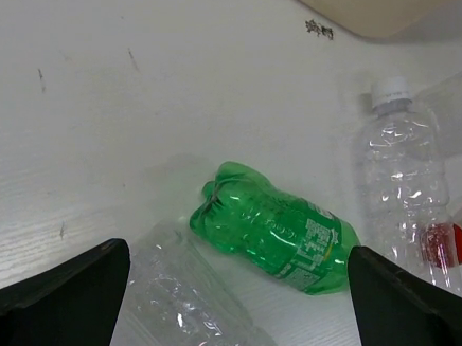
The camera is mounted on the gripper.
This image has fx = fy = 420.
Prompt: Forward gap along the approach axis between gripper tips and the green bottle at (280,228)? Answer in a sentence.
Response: The gripper's remaining advance to be level with the green bottle at (280,228) is 8.0 cm.

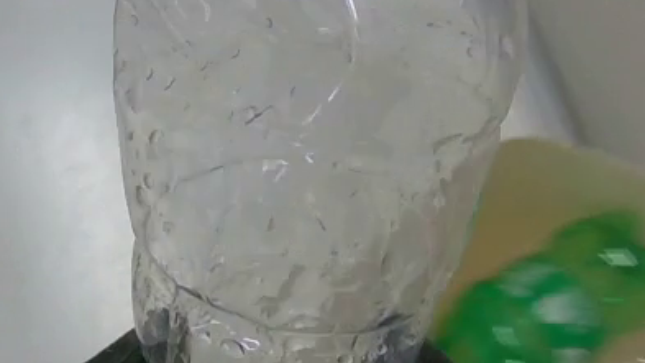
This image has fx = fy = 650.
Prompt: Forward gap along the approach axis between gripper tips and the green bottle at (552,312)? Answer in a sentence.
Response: The gripper's remaining advance to be level with the green bottle at (552,312) is 7.3 cm.

